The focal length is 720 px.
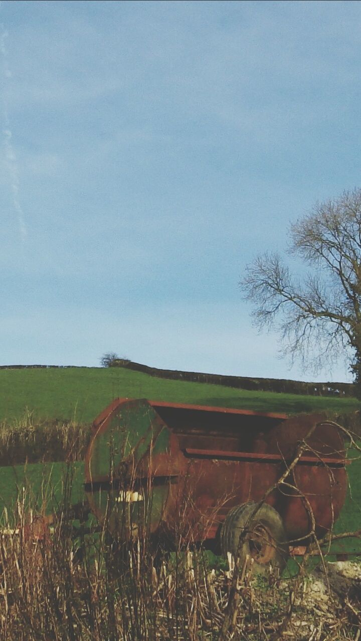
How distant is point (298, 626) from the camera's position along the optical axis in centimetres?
567

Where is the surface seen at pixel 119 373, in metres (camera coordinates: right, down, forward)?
(-3.97, 3.45, 46.72)

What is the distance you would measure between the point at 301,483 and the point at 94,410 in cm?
2342

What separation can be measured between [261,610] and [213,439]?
3963 millimetres

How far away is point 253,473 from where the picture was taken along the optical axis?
8.76 meters

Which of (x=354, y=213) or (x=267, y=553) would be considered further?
(x=354, y=213)

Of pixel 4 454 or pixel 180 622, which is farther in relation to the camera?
pixel 4 454

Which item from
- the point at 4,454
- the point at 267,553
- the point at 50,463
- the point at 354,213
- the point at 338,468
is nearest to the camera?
the point at 267,553

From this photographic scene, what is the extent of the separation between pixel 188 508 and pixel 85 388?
104ft

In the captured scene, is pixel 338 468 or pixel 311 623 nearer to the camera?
pixel 311 623

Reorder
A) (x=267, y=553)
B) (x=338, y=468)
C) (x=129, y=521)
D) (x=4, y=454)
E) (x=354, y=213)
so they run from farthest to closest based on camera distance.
(x=354, y=213), (x=4, y=454), (x=338, y=468), (x=267, y=553), (x=129, y=521)

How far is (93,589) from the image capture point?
18.0 ft

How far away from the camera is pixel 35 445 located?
78.1 feet

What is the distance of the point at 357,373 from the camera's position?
30469mm

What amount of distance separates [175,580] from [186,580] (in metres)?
0.38

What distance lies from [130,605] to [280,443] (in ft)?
18.7

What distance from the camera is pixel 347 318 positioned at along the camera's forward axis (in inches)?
1422

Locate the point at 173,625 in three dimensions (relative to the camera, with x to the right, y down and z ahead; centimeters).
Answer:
(-5, 225, 529)

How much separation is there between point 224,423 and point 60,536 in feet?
17.3

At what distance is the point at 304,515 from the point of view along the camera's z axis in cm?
945

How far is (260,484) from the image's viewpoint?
8.83 m

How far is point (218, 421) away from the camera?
10.2 meters

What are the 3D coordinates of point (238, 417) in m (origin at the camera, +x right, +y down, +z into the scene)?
(0.82, 1.37, 10.10)
